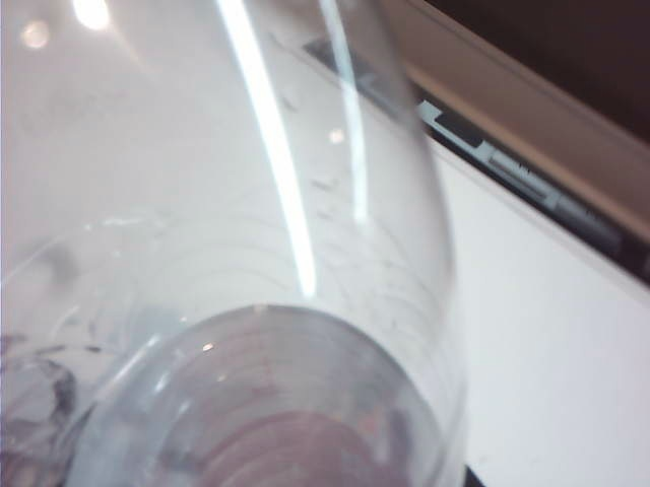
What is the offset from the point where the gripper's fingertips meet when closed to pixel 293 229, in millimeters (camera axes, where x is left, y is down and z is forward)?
(16, -45, 213)

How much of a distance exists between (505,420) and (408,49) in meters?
0.358

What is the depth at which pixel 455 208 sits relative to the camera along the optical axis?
1.177ft

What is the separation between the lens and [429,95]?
1.482 feet

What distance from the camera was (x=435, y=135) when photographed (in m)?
0.412

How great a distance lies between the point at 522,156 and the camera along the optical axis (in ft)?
1.411

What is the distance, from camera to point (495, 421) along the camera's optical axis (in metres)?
0.257

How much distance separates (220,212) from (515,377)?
208 millimetres

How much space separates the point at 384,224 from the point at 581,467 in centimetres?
18.7

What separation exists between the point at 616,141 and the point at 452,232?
18.5 cm

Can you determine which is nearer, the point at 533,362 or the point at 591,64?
the point at 533,362

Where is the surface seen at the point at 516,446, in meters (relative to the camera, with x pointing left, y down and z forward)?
(-0.100, 0.111, 0.250)

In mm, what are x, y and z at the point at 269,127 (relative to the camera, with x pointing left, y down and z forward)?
(48, -89, 359)

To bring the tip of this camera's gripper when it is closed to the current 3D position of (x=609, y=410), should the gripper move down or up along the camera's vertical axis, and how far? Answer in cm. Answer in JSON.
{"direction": "down", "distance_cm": 6.5}

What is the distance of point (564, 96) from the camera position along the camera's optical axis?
408 mm

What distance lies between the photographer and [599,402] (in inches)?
11.13

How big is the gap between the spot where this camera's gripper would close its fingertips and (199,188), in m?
0.234

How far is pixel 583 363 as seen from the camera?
0.976 feet

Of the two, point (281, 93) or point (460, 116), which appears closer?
point (281, 93)

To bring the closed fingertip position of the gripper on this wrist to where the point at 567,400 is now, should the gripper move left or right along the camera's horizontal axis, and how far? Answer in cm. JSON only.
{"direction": "right", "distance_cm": 15.0}

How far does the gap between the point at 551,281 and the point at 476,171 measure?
0.367 feet

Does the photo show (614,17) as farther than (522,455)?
Yes

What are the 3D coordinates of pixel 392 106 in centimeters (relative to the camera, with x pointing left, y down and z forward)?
(-5.7, -12.5, 42.4)

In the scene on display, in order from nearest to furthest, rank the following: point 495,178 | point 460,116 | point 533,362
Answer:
point 533,362 → point 495,178 → point 460,116

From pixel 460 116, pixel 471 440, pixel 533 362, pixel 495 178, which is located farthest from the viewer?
pixel 460 116

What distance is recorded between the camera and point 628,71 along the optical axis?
1.304 ft

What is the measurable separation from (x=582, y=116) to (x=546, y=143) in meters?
0.037
